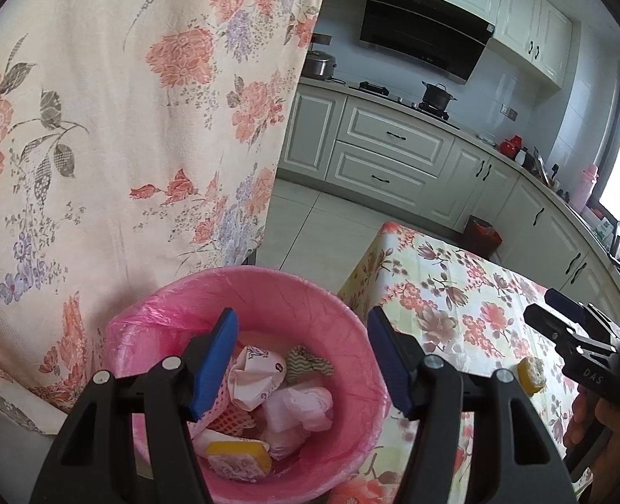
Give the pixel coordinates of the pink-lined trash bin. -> <334, 308>
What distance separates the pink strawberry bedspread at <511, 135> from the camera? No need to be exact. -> pink strawberry bedspread not visible
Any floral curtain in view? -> yes
